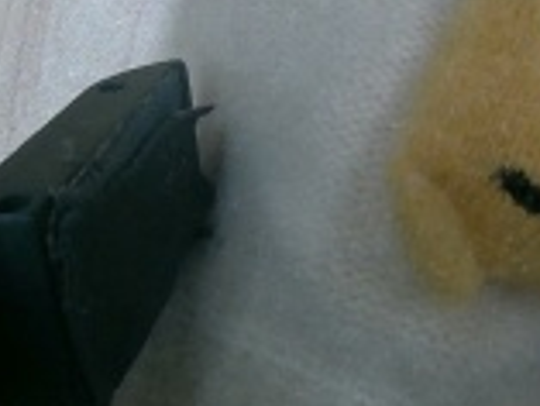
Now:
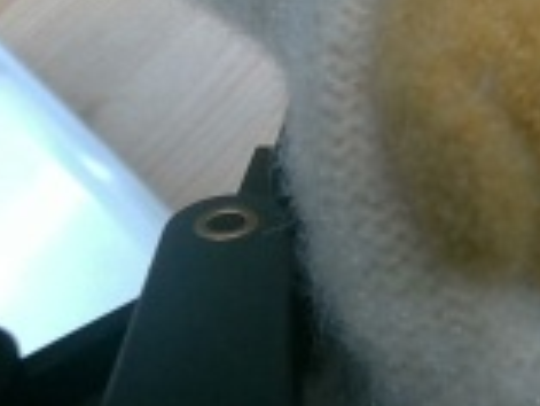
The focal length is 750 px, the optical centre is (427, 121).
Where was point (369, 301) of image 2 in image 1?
moved
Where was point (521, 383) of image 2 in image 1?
moved
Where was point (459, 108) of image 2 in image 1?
moved
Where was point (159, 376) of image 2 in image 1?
on the gripper
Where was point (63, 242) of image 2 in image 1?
out of view
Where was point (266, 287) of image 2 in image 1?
on the gripper
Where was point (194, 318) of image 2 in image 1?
on the gripper
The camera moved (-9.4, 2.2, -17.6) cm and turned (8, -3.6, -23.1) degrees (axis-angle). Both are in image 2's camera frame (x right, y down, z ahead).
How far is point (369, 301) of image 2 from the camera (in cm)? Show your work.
Match in image 1: it moved, so can't triangulate
Estimated depth ≈ 7.2 cm
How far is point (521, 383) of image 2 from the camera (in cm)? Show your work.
Match in image 1: it moved, so can't triangulate
Estimated depth ≈ 7.0 cm
